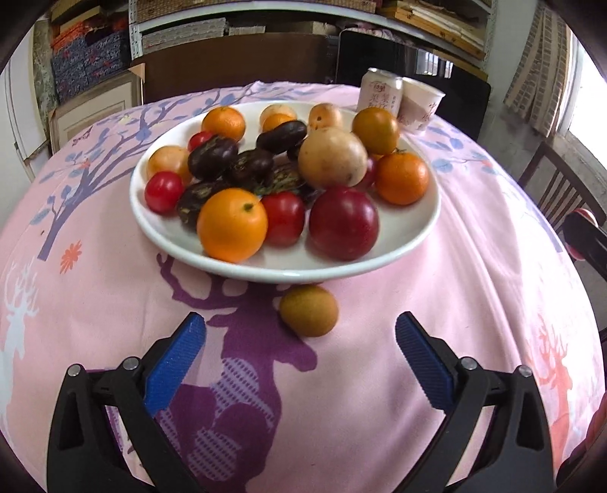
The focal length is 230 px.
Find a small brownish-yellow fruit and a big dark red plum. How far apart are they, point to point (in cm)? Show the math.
Small brownish-yellow fruit: pixel (308, 311), depth ≈ 10.4 cm
Big dark red plum: pixel (343, 223), depth ≈ 11.9 cm
Offset in the image plane ≈ 4.6 cm
Depth offset = 11.9 - 10.4 = 1.5 cm
Distance = √(offset in the image plane² + depth offset²) = √(4.6² + 1.5²) = 4.8 cm
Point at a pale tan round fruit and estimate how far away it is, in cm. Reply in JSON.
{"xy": [332, 157], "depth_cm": 12.1}
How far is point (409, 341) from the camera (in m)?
0.09
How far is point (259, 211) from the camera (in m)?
0.11
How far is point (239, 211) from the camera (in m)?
0.10
